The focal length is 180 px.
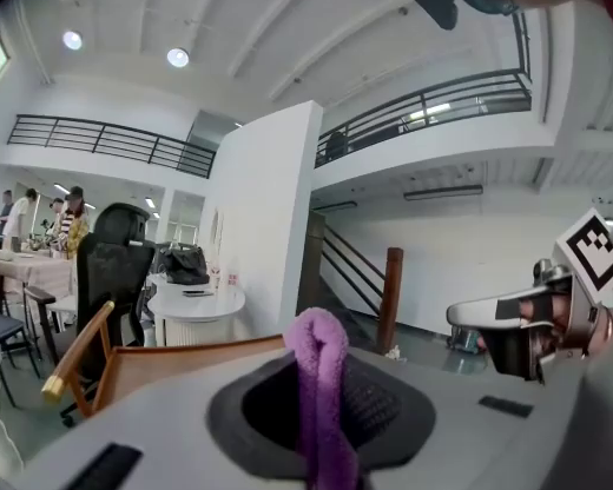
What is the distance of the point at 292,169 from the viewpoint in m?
0.952

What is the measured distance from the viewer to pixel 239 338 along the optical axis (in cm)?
115.6

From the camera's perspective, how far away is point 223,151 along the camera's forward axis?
3.049 meters

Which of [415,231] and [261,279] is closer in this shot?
[261,279]

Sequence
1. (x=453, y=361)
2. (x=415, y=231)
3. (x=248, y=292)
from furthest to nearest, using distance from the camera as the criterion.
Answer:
(x=415, y=231)
(x=453, y=361)
(x=248, y=292)

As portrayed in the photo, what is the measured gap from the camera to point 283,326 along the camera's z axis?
0.814m

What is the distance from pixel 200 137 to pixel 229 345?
17.903ft

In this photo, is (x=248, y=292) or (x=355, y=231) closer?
(x=248, y=292)

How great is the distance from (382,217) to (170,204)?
4.226 metres

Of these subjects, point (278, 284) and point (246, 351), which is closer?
point (246, 351)

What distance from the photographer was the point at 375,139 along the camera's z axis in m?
2.382

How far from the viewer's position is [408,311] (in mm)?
2542

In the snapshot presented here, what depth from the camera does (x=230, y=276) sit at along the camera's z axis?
0.892 metres

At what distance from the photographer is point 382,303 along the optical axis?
5.591 feet

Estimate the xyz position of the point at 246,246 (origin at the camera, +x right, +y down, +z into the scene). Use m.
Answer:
(-0.426, 0.009, 1.248)

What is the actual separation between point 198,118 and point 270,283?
17.049 ft

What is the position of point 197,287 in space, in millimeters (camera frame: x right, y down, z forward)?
(-636, 238, 928)

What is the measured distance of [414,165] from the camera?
181.2 cm

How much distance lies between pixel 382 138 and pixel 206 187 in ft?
11.874

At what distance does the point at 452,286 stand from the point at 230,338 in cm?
295.5

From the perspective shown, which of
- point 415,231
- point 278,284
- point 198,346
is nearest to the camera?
point 198,346

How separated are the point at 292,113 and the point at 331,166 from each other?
1.684m

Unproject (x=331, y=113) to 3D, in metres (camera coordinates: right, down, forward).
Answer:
(0.649, -3.601, 4.306)
